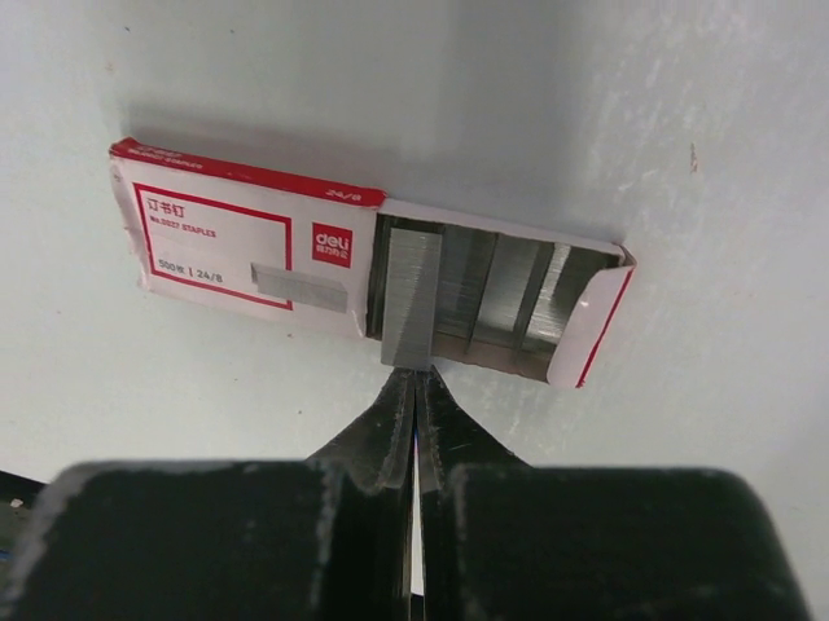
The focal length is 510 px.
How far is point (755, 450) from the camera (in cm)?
13.9
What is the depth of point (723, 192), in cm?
10.3
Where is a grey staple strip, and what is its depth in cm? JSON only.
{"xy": [412, 274], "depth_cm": 12.0}
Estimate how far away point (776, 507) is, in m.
0.150
